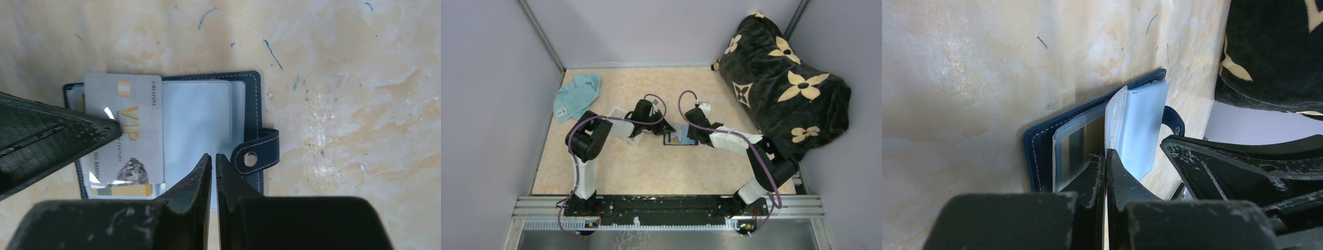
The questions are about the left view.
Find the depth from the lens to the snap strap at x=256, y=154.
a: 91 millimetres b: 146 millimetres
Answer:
b: 146 millimetres
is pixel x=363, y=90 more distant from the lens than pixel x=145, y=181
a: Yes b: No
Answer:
b: No
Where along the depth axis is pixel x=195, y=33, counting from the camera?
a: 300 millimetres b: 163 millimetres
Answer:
b: 163 millimetres
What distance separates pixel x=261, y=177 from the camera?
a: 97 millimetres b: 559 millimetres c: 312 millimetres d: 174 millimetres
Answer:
d: 174 millimetres
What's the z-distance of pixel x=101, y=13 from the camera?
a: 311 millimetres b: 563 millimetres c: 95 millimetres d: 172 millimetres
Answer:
d: 172 millimetres
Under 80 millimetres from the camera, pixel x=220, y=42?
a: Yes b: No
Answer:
b: No
